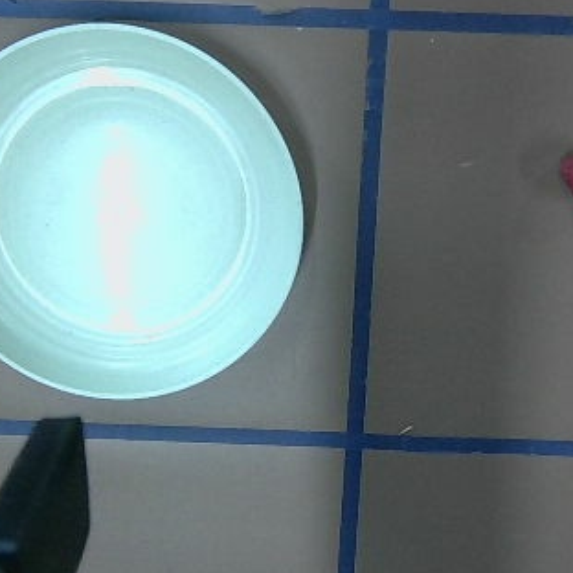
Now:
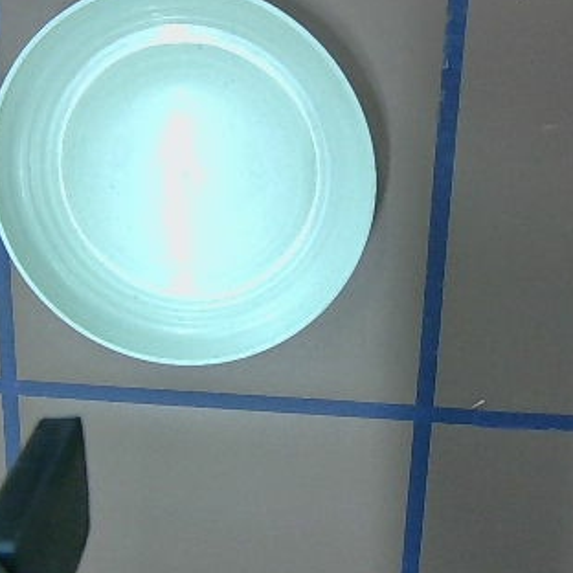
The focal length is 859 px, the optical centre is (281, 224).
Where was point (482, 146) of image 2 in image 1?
[403, 182]
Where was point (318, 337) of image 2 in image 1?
[250, 368]
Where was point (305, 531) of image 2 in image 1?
[241, 559]
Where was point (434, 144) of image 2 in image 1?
[358, 181]
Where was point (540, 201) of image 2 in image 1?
[459, 234]
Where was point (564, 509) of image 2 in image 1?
[489, 529]
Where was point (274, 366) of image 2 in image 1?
[208, 397]
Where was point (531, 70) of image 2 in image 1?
[448, 111]
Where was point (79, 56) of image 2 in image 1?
[12, 98]
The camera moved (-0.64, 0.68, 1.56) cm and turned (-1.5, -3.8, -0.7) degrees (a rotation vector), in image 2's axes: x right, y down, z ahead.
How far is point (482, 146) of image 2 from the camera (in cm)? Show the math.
Match in image 1: (403, 182)
Lens distortion: small
Without the rotation = (403, 182) rotated by (1.5, 3.8, 0.7) degrees = (463, 161)
Shift in x = 463 - 482 = -19 px
Pixels from centre = 463 - 281 = 182 px
Depth = (focal length * move right - pixels from centre * move ahead) / shift = (859 * (-0.64) - 182 * 1.56) / (-19) = (-549.76 - 283.92) / (-19) = -833.68 / (-19) = 43.9 cm
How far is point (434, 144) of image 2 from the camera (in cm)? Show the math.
Match in image 1: (358, 181)
Lens distortion: small
Without the rotation = (358, 181) rotated by (1.5, 3.8, 0.7) degrees = (417, 159)
Shift in x = 417 - 434 = -17 px
Pixels from centre = 417 - 281 = 136 px
Depth = (focal length * move right - pixels from centre * move ahead) / shift = (859 * (-0.64) - 136 * 1.56) / (-17) = (-549.76 - 212.16) / (-17) = -761.92 / (-17) = 44.8 cm
